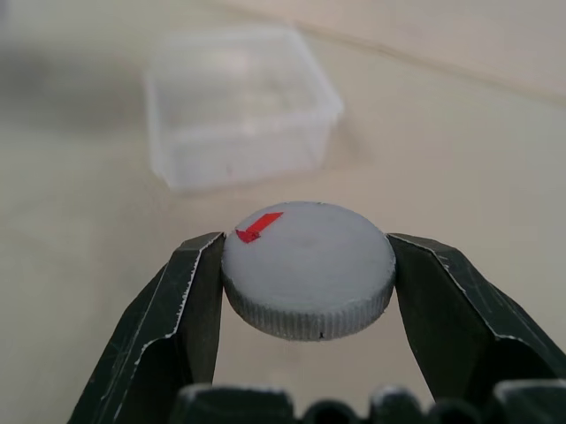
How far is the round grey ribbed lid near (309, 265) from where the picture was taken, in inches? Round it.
About 3in.
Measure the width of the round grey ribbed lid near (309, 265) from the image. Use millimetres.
I'd say 43mm.
